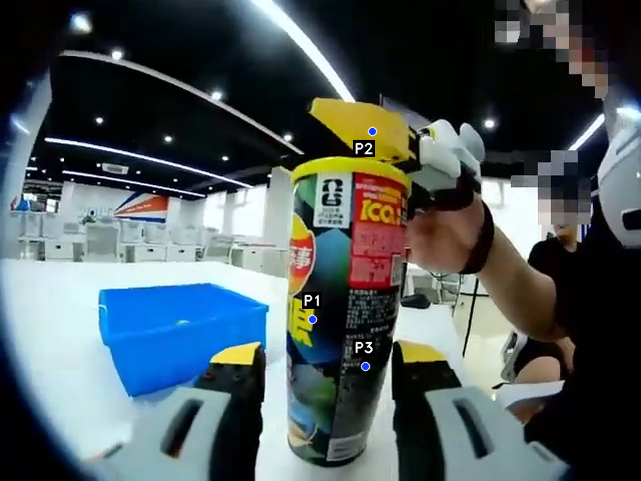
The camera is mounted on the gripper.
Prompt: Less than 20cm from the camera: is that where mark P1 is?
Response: yes

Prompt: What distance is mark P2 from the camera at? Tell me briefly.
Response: Looks like 9.2cm.

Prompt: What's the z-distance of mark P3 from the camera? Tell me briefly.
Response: Around 7.8cm.

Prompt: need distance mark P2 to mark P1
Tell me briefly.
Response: ~9.0cm

